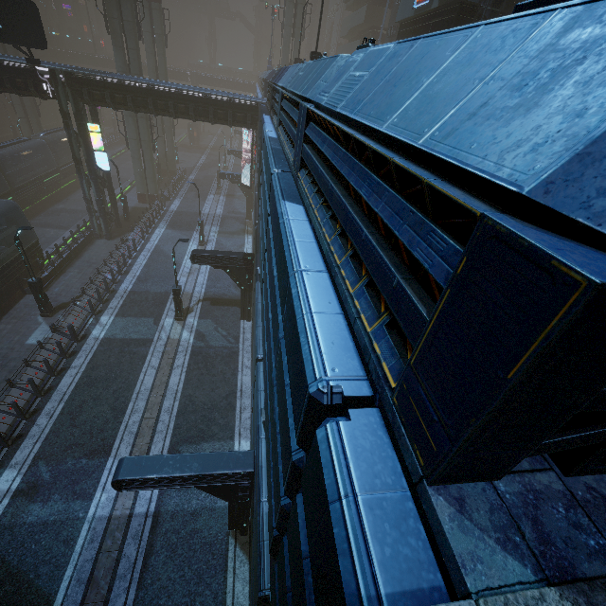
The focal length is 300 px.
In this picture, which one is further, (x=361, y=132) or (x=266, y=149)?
(x=266, y=149)

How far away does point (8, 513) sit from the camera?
34.8 feet

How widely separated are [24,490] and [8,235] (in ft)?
58.3

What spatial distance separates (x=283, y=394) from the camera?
11.2 ft

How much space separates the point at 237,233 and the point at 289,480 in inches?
1215

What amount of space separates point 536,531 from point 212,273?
25.2 m

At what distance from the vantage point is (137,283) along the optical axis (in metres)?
22.3

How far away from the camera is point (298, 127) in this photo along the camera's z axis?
5953mm

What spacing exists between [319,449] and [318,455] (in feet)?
0.15

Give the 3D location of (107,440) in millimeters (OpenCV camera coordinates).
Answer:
(-8434, 5943, 13070)

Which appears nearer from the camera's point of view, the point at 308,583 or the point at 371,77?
the point at 308,583

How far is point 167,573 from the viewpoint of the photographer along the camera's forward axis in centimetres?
998

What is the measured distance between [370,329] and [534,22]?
1973mm

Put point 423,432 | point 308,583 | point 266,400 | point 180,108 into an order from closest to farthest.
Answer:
point 423,432, point 308,583, point 266,400, point 180,108

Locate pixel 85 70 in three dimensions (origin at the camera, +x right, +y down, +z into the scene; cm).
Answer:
(-1460, -1562, 2036)

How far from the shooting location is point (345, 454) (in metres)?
1.71

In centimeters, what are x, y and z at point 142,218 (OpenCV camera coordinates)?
(-1562, -825, 2948)

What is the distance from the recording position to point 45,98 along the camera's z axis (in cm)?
2084

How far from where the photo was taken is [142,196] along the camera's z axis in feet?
110

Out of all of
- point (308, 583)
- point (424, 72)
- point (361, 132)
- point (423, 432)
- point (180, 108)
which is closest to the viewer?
point (423, 432)

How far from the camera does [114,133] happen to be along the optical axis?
54625 millimetres

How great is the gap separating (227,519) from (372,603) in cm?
1272

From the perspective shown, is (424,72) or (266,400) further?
(266,400)
